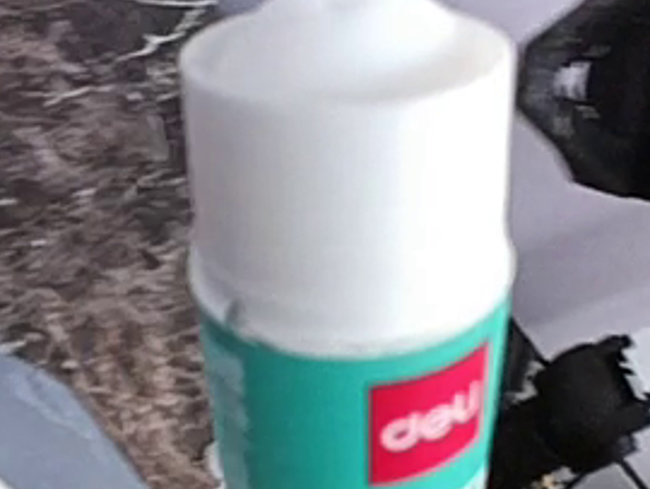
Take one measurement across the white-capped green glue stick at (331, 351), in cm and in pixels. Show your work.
Physical size ≈ 2.1 cm
Opposite edges: (205, 351), (501, 351)
Apparent size = 501 - 205 = 296 px
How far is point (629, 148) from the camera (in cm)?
22.6
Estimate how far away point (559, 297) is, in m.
0.80
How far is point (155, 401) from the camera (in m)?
0.43
